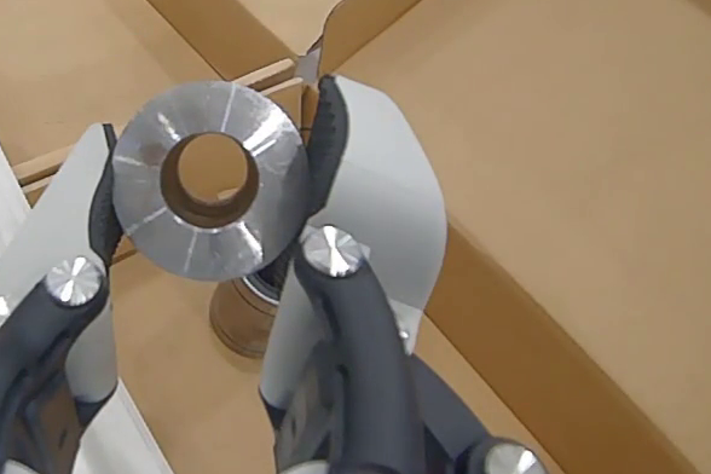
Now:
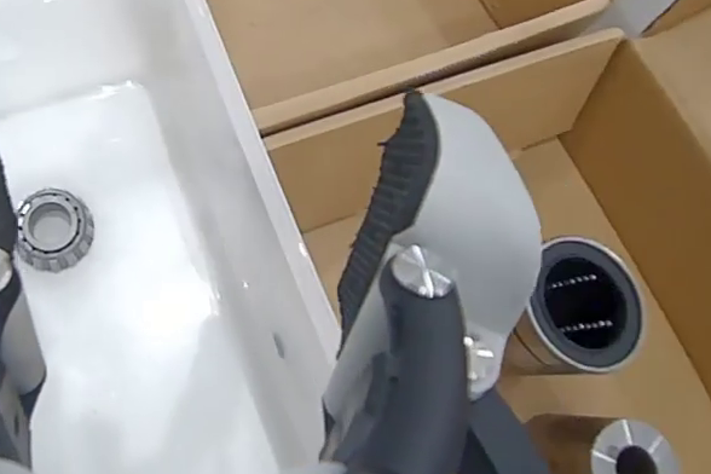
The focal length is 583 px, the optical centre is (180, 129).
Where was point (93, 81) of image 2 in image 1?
out of view
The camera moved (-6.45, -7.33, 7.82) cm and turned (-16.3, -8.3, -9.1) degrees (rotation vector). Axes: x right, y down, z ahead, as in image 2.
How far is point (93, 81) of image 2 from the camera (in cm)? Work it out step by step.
In image 1: out of view, so can't triangulate
Depth ≈ 30.7 cm
